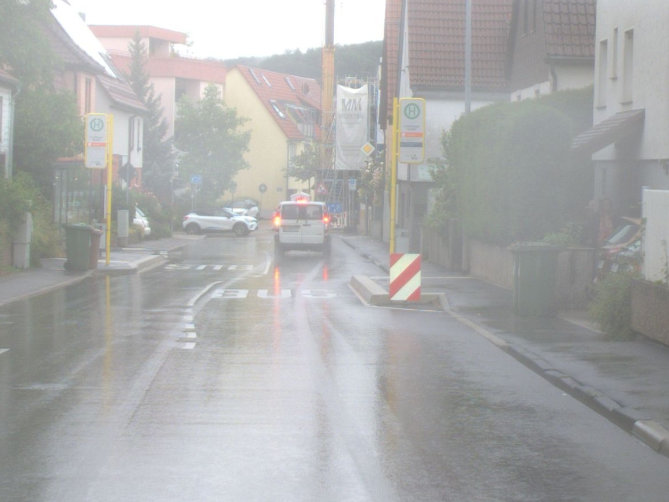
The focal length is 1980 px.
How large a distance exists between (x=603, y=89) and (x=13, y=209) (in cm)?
1279

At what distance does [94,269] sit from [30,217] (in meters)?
2.60

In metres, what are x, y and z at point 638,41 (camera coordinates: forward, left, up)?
(36.57, -5.61, 3.84)

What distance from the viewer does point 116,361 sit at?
4891 centimetres

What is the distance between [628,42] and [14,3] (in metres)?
26.8

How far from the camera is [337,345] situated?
3195cm

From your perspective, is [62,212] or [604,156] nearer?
[604,156]

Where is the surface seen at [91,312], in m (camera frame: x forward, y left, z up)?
(46.03, 5.66, -1.41)

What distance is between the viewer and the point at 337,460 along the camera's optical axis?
31.7 meters

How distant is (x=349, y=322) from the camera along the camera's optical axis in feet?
104

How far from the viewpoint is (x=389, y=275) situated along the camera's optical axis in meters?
31.8

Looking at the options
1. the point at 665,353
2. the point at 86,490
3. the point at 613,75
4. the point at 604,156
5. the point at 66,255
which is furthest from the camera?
the point at 66,255

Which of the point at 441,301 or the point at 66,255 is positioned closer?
the point at 441,301

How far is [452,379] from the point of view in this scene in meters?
31.7

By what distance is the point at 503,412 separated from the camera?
31.6 metres

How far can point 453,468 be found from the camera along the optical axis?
31578mm

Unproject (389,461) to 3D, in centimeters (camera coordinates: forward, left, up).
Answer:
(3170, -88, -334)

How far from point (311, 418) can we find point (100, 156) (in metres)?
21.1

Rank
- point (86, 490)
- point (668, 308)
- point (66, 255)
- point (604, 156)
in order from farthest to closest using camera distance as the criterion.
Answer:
point (66, 255) > point (604, 156) > point (668, 308) > point (86, 490)

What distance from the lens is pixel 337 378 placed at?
31839mm

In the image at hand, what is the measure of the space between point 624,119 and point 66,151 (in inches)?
1030

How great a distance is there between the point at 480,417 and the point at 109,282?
55.1 ft
